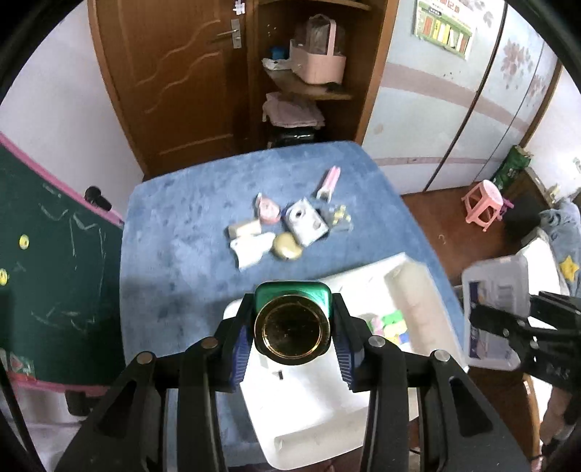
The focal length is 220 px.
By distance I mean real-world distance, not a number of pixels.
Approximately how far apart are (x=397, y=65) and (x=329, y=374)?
3.181ft

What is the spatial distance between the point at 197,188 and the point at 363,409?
0.551m

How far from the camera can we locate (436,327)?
28.5cm

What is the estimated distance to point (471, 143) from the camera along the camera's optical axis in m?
1.038

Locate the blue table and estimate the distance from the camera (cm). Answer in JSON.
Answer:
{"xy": [182, 225], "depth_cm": 42.0}

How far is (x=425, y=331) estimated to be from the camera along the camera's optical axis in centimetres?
31.2

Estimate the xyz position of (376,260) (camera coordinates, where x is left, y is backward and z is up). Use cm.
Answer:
(-16.2, -40.1, -3.4)

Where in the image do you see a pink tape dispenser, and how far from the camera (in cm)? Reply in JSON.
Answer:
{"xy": [269, 211], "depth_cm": 42.8}

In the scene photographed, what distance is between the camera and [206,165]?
51.4cm

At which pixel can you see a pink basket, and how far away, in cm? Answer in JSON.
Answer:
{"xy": [320, 62], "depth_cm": 64.9}

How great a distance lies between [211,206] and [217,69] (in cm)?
101.6

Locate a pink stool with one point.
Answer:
(485, 203)

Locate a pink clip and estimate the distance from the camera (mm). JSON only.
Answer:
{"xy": [329, 182], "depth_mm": 472}

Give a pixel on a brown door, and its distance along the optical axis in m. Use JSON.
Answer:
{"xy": [171, 73], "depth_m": 0.816}

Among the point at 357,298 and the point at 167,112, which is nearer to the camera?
the point at 357,298

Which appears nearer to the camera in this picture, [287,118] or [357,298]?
[357,298]

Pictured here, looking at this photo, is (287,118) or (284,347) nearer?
(284,347)

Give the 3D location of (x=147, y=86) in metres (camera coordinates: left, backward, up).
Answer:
(0.806, -0.816, 0.876)

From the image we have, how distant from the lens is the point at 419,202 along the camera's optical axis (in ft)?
4.558

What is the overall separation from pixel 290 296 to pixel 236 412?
0.298 meters

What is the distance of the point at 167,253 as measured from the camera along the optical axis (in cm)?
38.8

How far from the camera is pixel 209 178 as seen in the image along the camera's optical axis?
1.605 ft

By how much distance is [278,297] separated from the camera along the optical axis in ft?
0.314
